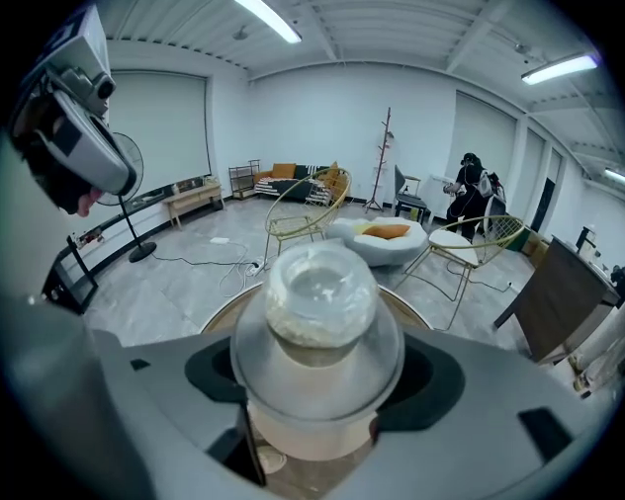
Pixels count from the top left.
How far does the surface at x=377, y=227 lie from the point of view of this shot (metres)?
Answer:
It's roughly 1.056 m from the lens.
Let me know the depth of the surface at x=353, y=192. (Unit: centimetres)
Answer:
Approximately 276.0 cm.
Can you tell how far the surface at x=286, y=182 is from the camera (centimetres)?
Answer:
254.2 cm from the camera.
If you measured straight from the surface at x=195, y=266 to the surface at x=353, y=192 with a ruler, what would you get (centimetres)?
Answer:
About 276.6 cm.
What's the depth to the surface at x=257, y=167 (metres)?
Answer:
Around 3.103 m.
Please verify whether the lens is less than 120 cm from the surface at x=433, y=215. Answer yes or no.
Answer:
no
